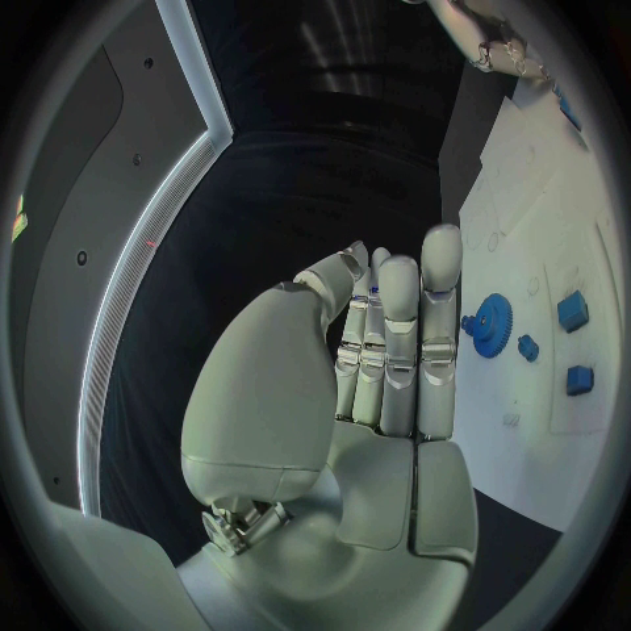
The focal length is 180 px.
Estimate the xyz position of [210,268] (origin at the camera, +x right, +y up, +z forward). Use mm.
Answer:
(-603, 214, 892)

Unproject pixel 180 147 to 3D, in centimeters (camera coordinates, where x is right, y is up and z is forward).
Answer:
(-135.8, 133.0, 115.3)

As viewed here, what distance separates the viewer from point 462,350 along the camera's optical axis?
20.6 centimetres

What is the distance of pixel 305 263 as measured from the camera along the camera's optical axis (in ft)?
2.469

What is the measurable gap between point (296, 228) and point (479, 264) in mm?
772

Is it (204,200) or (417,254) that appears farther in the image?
(204,200)

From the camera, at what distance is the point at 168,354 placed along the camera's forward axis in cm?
78.7

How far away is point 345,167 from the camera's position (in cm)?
90.5

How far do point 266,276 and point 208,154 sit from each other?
166.1 cm

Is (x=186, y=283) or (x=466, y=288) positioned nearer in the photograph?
(x=466, y=288)

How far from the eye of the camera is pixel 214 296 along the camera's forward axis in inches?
32.48

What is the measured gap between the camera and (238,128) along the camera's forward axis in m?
1.368

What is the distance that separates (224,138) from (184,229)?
104.8cm

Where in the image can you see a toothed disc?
[493,317]

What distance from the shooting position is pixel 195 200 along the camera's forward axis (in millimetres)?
1230

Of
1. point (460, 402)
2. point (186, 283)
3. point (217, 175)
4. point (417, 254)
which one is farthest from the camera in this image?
point (217, 175)

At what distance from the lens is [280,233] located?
84.6cm

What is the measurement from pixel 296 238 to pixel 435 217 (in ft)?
2.228
